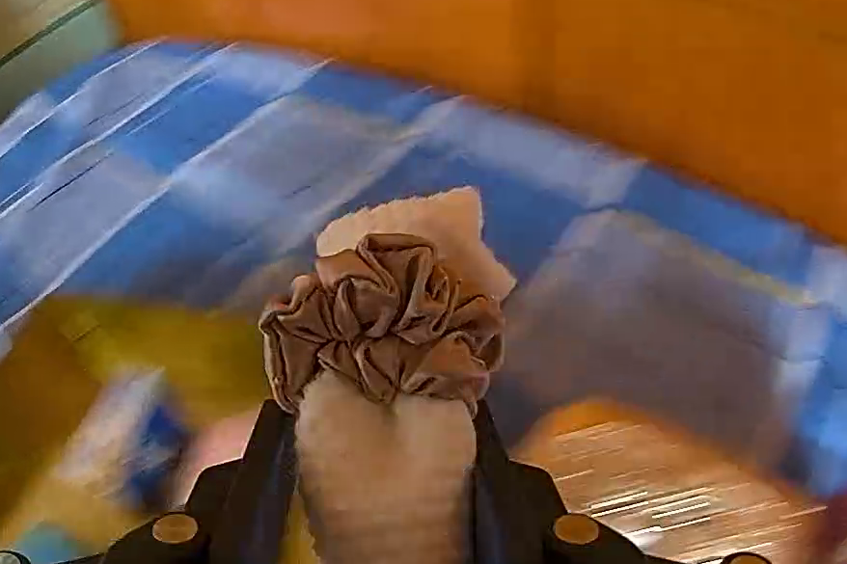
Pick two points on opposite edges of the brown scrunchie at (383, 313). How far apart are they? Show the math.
Physical size ≈ 4.7 cm
Edges: (259, 324), (502, 320)
Size in pixels = √((502 - 259)² + (324 - 320)²) = 243 px
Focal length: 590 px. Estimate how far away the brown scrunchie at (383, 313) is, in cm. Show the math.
Distance from the camera = focal length × physical size / size in pixels = 590 × 4.7 / 243 = 11.4 cm
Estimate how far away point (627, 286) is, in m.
0.355
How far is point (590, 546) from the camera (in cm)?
7.3
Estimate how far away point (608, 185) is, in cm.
41.9
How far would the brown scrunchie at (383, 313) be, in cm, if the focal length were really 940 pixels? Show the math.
Distance from the camera = focal length × physical size / size in pixels = 940 × 4.7 / 243 = 18.2 cm
